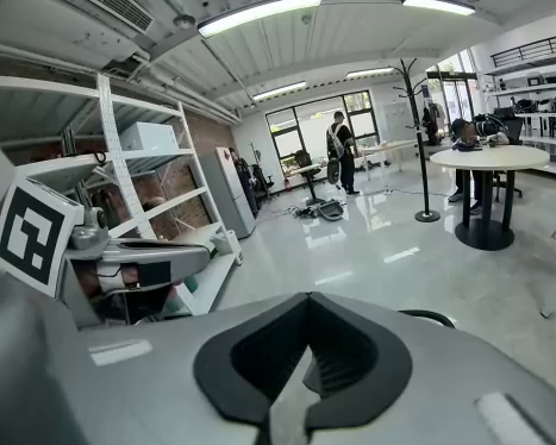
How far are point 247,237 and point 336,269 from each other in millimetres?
1816

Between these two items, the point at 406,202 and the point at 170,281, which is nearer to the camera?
the point at 170,281

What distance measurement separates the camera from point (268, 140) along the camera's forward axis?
5.071 meters

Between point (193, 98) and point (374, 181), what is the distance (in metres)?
3.764

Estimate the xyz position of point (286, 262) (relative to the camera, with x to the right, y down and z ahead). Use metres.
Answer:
(0.082, 0.422, 1.887)

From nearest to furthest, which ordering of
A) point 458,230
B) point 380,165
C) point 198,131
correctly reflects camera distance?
point 458,230 → point 198,131 → point 380,165

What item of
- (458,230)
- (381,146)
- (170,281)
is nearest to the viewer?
(170,281)

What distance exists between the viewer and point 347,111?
14.514ft

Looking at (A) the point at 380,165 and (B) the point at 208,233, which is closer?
(B) the point at 208,233

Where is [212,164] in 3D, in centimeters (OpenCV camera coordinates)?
(-98.7, -83.8, 258.8)

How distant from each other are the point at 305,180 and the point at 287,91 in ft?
8.641

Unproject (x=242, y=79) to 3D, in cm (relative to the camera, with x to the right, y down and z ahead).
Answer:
(-79.2, -270.9, 290.6)

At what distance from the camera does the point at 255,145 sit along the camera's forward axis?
5153 mm

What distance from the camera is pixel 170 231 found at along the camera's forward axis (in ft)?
6.835

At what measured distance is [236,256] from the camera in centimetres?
213.7

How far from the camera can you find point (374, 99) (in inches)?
158.68

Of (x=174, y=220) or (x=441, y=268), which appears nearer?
(x=441, y=268)

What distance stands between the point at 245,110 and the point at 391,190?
457.6cm

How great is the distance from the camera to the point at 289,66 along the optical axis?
2714 millimetres

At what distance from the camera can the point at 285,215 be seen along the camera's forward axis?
3328mm

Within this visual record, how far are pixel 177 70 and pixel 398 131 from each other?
526.7 cm

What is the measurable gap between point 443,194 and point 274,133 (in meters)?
4.603

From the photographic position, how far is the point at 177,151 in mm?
1535
